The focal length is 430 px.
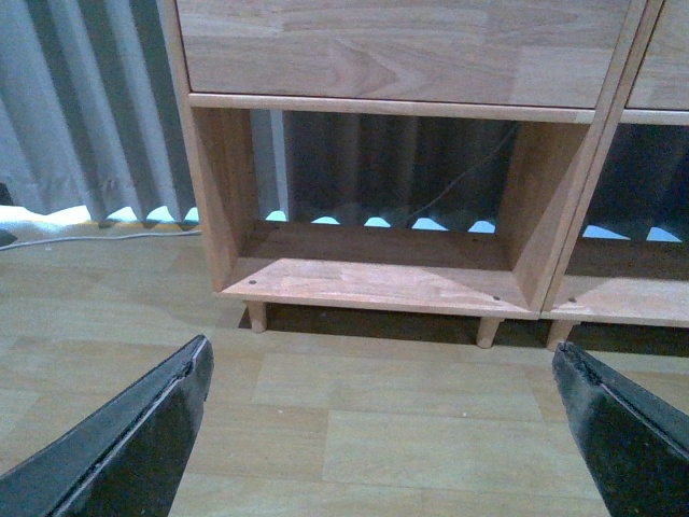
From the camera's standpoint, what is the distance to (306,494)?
24.35 inches

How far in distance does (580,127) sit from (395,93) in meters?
0.27

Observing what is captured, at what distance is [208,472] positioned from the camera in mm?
638

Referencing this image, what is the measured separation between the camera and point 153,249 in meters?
1.05

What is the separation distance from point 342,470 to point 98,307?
616 mm

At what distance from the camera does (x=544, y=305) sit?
0.77 metres

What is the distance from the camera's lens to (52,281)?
0.96 meters

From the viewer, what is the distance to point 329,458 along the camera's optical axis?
66.2cm

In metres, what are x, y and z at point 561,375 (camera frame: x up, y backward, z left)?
(-0.026, -0.099, -0.050)

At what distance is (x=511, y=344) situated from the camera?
869 mm

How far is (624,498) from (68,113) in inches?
46.68

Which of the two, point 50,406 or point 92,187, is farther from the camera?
point 92,187

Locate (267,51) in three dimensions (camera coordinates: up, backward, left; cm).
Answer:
(27.6, -55.1, 9.9)

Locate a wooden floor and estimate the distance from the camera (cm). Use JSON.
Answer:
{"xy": [378, 431], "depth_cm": 70.1}

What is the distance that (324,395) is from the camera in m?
0.76

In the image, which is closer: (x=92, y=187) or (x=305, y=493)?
(x=305, y=493)

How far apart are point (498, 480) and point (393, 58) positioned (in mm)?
617
